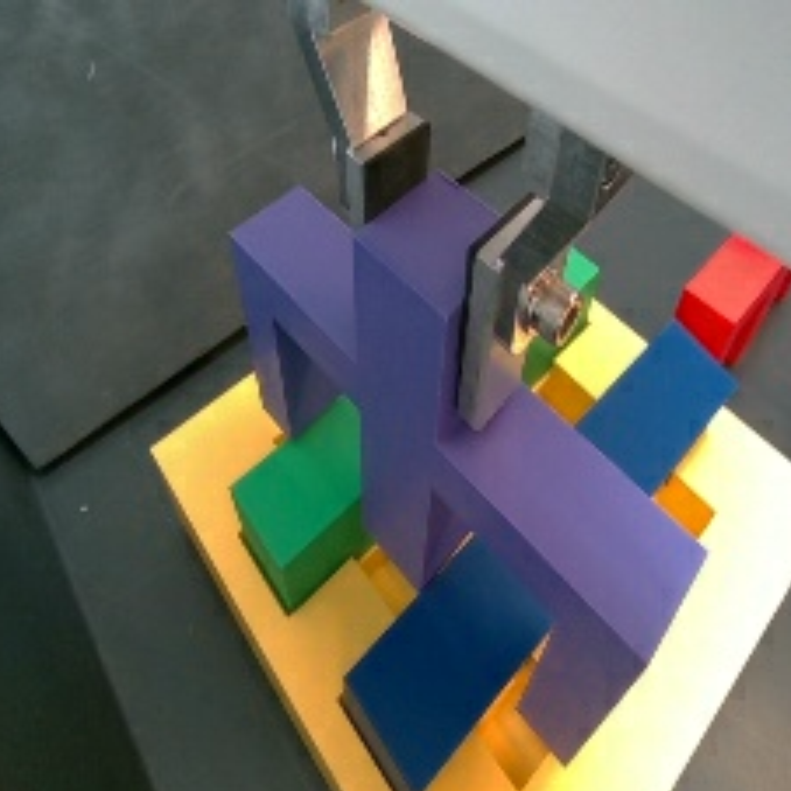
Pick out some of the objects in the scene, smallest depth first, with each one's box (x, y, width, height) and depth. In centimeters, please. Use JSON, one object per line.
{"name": "green block", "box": [231, 399, 140, 213], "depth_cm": 21.7}
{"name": "blue block", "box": [578, 322, 157, 172], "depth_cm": 23.9}
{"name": "green block", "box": [522, 248, 76, 137], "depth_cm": 28.1}

